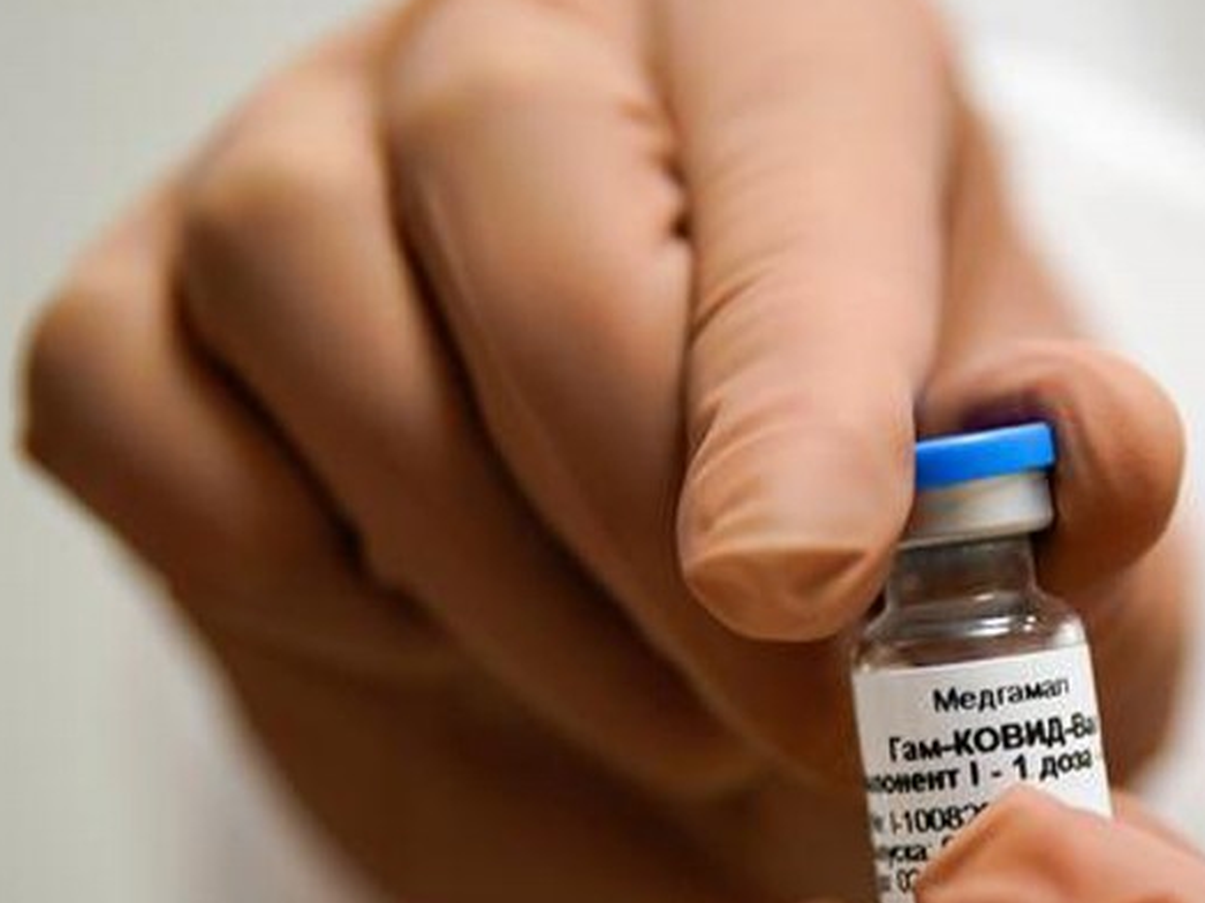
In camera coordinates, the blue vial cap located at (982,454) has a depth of 20 cm.
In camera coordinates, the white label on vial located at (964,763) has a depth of 20 cm.
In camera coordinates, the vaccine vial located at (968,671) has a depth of 20 cm.
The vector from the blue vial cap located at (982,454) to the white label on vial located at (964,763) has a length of 2 cm.
